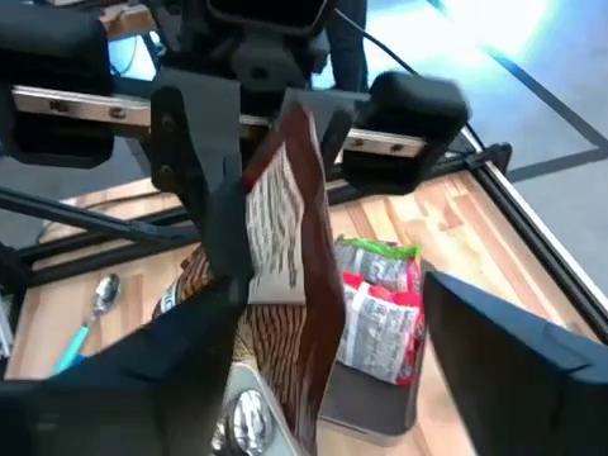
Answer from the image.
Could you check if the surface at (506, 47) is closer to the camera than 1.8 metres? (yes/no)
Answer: No.
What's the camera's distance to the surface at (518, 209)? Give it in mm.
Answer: Roughly 595 millimetres from the viewpoint.
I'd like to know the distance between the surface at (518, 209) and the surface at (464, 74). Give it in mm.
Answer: About 2090 millimetres.
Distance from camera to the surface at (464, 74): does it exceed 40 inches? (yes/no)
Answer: Yes.
